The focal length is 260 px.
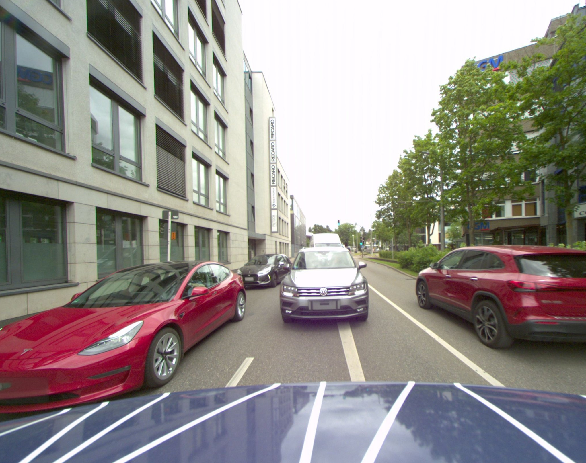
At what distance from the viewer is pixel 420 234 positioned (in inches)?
2627

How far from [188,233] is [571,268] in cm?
1261

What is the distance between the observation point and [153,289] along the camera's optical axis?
16.3 feet

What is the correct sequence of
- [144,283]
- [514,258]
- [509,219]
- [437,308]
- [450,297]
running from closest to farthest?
1. [514,258]
2. [144,283]
3. [450,297]
4. [437,308]
5. [509,219]

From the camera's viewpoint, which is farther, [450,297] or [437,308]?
[437,308]

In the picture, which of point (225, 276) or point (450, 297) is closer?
point (450, 297)

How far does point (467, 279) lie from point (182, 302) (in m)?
4.94

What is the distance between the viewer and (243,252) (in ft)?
66.6

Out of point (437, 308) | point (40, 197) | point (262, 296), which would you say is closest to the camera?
point (437, 308)

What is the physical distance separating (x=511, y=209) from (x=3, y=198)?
33764 mm

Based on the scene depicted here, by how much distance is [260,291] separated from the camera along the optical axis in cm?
1120

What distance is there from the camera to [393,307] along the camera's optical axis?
23.3ft

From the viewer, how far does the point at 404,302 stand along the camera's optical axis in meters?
7.63

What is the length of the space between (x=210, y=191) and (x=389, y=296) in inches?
438

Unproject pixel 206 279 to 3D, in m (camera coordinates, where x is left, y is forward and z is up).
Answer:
(1.55, 4.94, -0.89)

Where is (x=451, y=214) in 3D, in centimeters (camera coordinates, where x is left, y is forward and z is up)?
(-1370, 2120, 148)

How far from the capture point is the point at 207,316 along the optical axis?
14.6ft

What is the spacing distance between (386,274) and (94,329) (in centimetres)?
1587

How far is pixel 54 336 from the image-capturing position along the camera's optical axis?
3.24m

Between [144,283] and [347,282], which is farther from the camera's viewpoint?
[347,282]

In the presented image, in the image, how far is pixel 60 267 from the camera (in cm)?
697

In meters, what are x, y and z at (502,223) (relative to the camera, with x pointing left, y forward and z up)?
(-21.71, 24.76, 0.85)

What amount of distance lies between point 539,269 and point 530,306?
52cm
